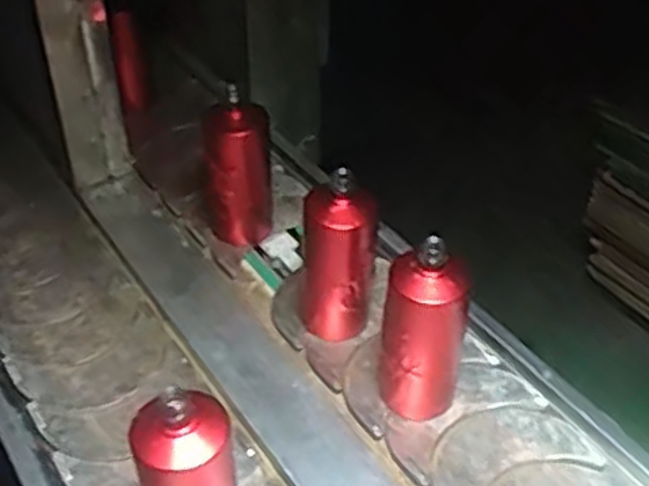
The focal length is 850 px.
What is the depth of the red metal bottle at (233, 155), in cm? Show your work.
Edge pixels: (234, 84), (240, 248)
True size ≈ 22.0 cm
Apparent size = sqrt((240 - 234)^2 + (248 - 84)^2) = 164 px
Distance = focal length * true size / apparent size = 850 * 22.0 / 164 = 114.0 cm
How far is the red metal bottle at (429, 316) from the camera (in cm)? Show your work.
Edge pixels: (436, 234), (410, 421)
True size ≈ 20.0 cm
Apparent size = sqrt((436 - 410)^2 + (421 - 234)^2) = 189 px
Distance = focal length * true size / apparent size = 850 * 20.0 / 189 = 89.9 cm
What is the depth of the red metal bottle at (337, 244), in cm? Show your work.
Edge pixels: (341, 166), (335, 342)
True size ≈ 20.6 cm
Apparent size = sqrt((341 - 335)^2 + (342 - 166)^2) = 176 px
Distance = focal length * true size / apparent size = 850 * 20.6 / 176 = 99.5 cm
